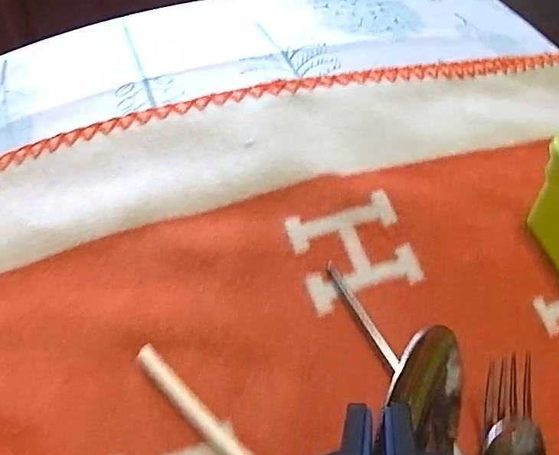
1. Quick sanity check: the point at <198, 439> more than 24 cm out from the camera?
no
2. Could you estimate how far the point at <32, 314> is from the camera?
16.3 cm
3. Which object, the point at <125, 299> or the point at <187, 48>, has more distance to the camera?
the point at <187, 48>
